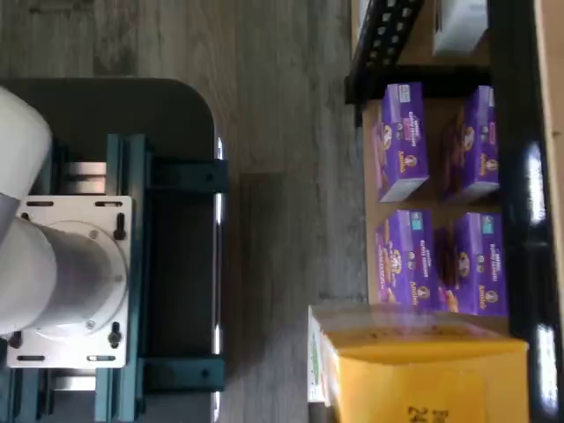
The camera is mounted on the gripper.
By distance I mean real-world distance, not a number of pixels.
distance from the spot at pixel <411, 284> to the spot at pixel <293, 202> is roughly 0.361 metres
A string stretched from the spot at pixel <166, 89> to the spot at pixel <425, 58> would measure 0.496 metres.
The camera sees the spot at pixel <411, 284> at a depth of 0.718 metres.
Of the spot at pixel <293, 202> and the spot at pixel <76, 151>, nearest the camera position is the spot at pixel <76, 151>.
